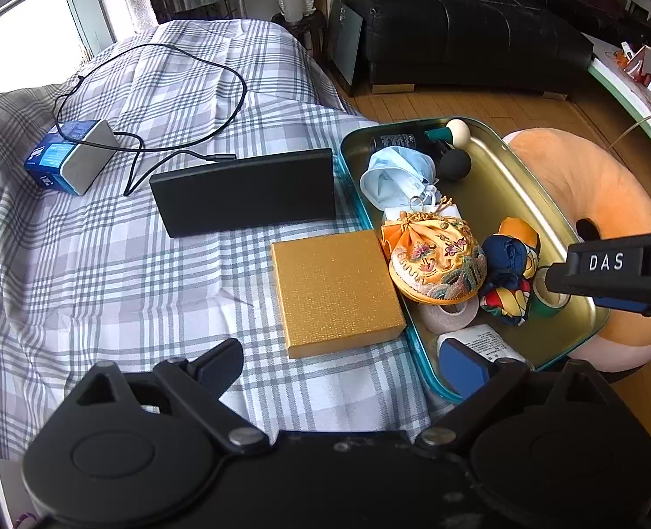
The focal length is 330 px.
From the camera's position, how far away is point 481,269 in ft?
0.770

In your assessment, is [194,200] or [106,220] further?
[106,220]

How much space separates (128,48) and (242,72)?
0.348 meters

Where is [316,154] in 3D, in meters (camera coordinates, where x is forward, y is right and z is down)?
(0.262, -0.008, -0.091)

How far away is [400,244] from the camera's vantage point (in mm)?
251

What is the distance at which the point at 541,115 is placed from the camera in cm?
101.9

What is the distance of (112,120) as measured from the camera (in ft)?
1.419

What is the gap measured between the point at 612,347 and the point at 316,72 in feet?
2.073

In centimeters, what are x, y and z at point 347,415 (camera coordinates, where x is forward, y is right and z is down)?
(22.6, 1.5, 11.2)

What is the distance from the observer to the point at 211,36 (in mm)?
553

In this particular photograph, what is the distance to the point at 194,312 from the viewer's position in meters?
0.268

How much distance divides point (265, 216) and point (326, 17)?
1.161 meters

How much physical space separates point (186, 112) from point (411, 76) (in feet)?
2.880

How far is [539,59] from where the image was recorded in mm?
876

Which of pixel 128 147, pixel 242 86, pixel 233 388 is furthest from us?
pixel 242 86

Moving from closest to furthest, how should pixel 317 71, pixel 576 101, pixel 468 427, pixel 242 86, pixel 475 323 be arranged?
pixel 468 427 → pixel 475 323 → pixel 242 86 → pixel 317 71 → pixel 576 101

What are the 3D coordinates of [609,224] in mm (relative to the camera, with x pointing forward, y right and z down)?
(343, 411, -57)

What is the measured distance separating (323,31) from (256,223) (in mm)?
1140

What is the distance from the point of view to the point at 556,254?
0.966 feet

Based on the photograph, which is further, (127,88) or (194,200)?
(127,88)

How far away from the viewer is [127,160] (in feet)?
1.234

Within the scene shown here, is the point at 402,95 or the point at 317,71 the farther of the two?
the point at 402,95

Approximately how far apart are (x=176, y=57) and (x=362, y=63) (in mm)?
713
